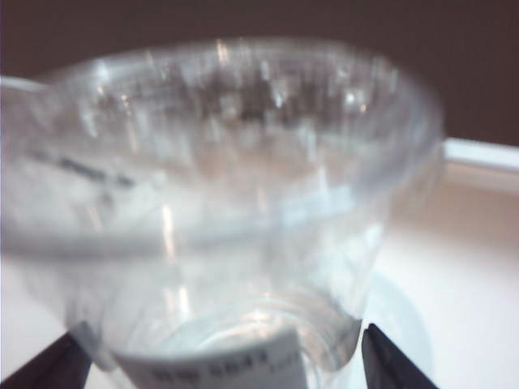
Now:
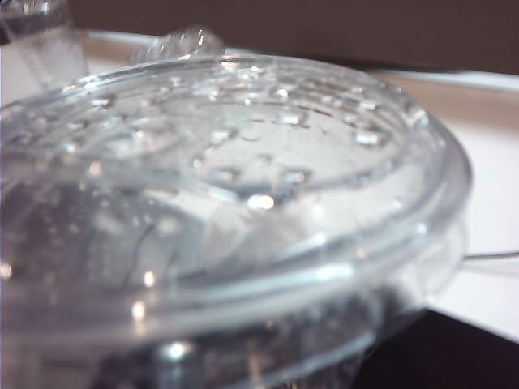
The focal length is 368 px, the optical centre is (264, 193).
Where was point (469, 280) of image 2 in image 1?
out of view
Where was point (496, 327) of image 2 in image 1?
out of view
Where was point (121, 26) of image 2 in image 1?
out of view
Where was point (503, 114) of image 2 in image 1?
[444, 201]
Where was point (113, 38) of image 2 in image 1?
out of view
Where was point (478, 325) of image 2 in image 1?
out of view
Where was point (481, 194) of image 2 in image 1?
out of view
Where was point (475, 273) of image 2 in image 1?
out of view
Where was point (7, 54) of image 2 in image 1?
out of view
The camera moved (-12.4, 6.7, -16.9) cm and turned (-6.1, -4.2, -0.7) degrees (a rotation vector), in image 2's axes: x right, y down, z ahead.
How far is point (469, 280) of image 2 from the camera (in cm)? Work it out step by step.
Match in image 1: out of view, so can't triangulate
Depth ≈ 24.5 cm
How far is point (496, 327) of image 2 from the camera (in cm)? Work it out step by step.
Match in image 1: out of view, so can't triangulate
Depth ≈ 21.7 cm
